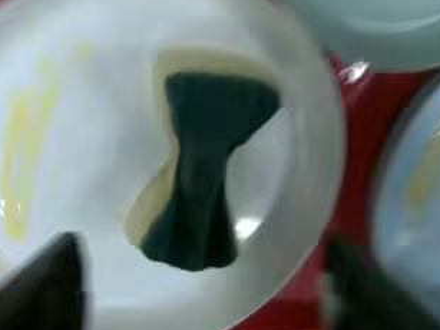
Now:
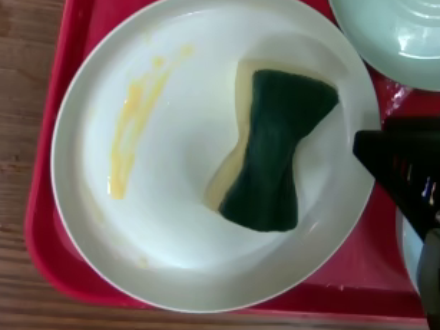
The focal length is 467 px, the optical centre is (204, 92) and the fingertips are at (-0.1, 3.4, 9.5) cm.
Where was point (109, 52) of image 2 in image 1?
out of view
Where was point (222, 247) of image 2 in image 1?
[153, 283]
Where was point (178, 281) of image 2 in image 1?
[102, 326]
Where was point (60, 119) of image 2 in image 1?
out of view
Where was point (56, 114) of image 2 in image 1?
out of view
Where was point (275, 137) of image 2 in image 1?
[203, 157]
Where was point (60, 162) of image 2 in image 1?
out of view
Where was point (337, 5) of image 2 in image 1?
out of view
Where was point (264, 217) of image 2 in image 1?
[196, 254]
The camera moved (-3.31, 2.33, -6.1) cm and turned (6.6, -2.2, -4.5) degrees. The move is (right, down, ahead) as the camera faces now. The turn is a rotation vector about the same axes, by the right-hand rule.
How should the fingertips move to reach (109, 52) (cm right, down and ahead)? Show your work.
Same point in image 1: out of view, so can't triangulate
Depth ≈ 24.2 cm
Right of the camera = (x - centre x) · depth / focal length = (109 - 204) · 24.2 / 467 = -4.9 cm
Down from the camera = (y - centre y) · depth / focal length = (52 - 92) · 24.2 / 467 = -2.1 cm
Offset = (right, down, depth) - fingertips = (-4.9, -2.1, 24.2) - (-0.1, 3.4, 9.5) = (-4.8, -5.5, 14.7) cm
Would the fingertips close on that exact spot? no
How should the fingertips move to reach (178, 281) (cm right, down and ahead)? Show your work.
Same point in image 1: (102, 326)
Lens distortion: small
With the camera's turn undone = (102, 326) rotated by (-6.6, 2.2, 4.5) degrees = (93, 386)
Shift in y = 386 - 281 = 105 px
Pixels from centre = 386 - 92 = 294 px
Depth = (focal length · move down - pixels from centre · move ahead) / shift = (467 · 2.33 - 294 · (-6.1)) / 105 = (1088.11 - (-1793.4)) / 105 = 2881.51 / 105 = 27.4 cm
Right of the camera = (x - centre x) · depth / focal length = (178 - 204) · 27.4 / 467 = -1.5 cm
Down from the camera = (y - centre y) · depth / focal length = (281 - 92) · 27.4 / 467 = 11.1 cm
Offset = (right, down, depth) - fingertips = (-1.5, 11.1, 27.4) - (-0.1, 3.4, 9.5) = (-1.4, 7.7, 17.9) cm
Would the fingertips close on that exact spot? no
